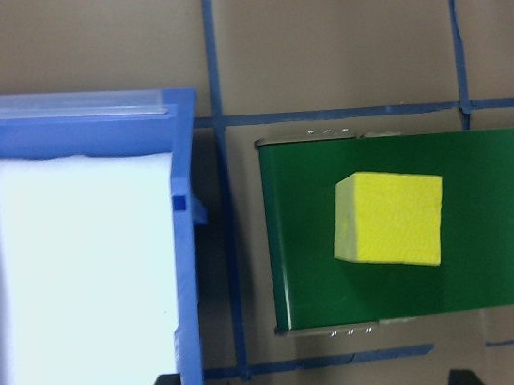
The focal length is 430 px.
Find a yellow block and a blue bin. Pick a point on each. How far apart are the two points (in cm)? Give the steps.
Yellow block: at (386, 211), depth ≈ 30.4 cm
Blue bin: at (119, 122), depth ≈ 34.0 cm
Offset across the image ≈ 21.2 cm
Depth offset = 34.0 - 30.4 = 3.6 cm
Total distance = sqrt(offset across the image^2 + depth offset^2) = sqrt(21.2^2 + 3.6^2) = 21.5 cm
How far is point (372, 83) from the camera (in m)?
0.42
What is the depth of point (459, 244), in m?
0.35
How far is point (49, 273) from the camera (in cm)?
37.6
